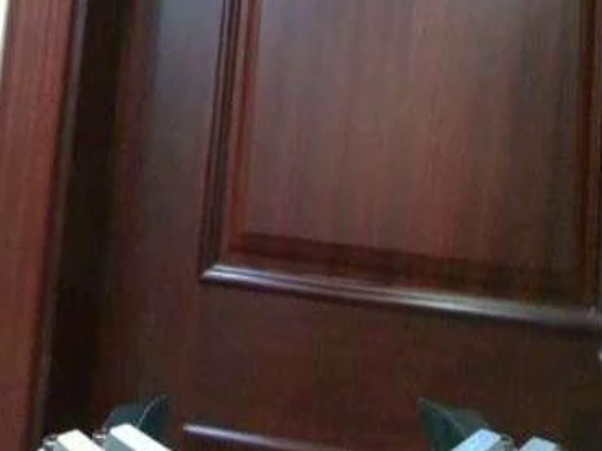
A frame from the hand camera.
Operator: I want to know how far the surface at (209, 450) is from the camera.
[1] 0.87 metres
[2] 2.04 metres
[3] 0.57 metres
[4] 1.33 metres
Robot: 3
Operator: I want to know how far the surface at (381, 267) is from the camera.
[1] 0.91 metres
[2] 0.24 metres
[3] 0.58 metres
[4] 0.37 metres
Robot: 3
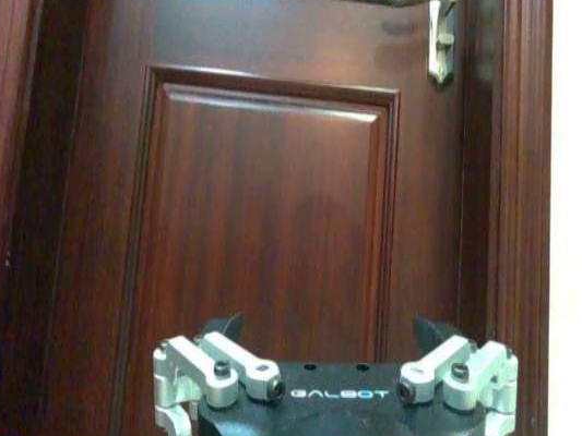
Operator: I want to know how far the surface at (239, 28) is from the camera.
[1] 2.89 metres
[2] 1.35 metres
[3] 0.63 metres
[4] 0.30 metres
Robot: 3
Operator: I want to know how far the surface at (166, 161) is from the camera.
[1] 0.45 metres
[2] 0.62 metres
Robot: 2
